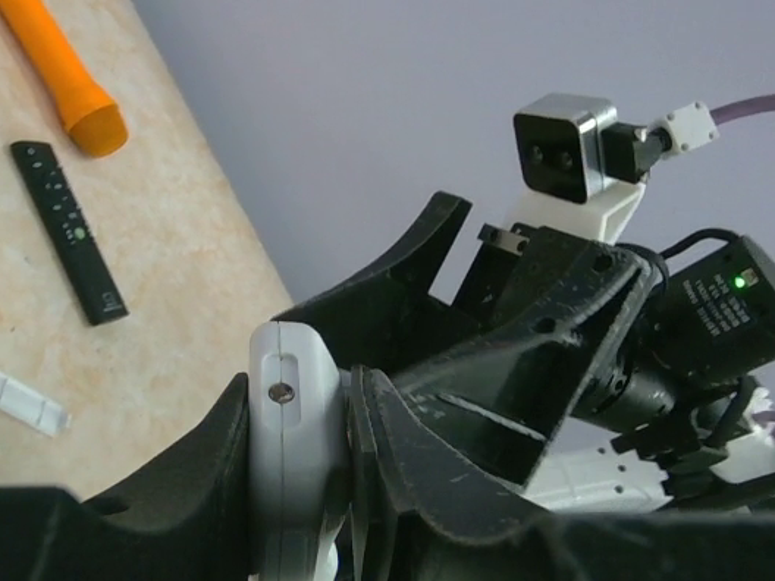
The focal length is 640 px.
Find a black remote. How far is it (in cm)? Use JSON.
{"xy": [57, 207], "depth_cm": 47.8}
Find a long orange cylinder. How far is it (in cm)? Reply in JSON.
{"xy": [93, 122], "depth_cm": 53.5}
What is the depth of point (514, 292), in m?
0.274
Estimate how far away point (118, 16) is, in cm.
71.8
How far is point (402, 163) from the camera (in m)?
0.785
